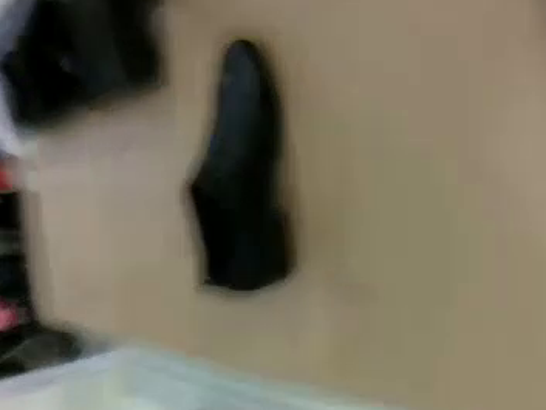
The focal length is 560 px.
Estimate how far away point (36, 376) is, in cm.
218.4
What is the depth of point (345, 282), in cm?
55.8
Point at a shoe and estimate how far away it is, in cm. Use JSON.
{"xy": [240, 164], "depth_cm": 54.5}
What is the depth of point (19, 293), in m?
1.966
